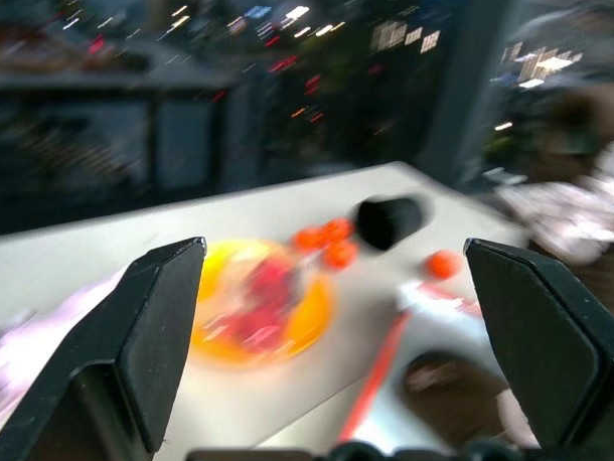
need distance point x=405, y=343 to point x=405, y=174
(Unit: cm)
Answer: Around 56.6 centimeters.
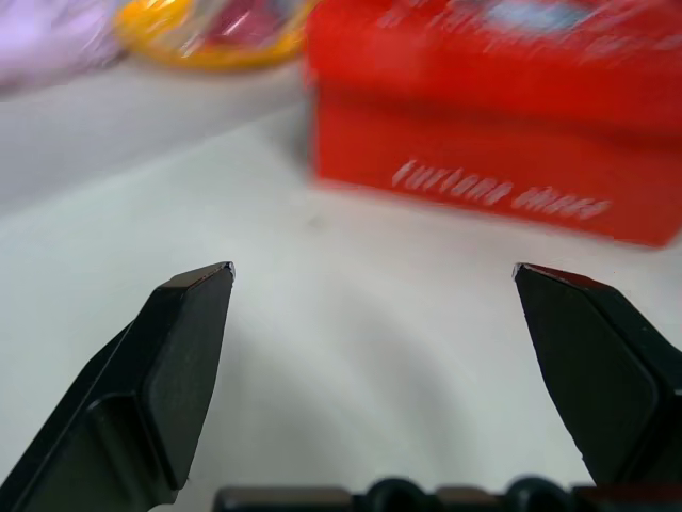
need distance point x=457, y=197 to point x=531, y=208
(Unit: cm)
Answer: Around 3.6 centimeters.
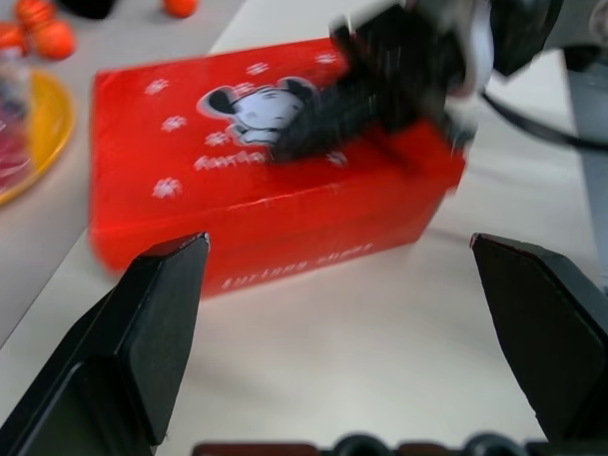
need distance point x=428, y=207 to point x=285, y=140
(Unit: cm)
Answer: Around 10.0 centimeters.
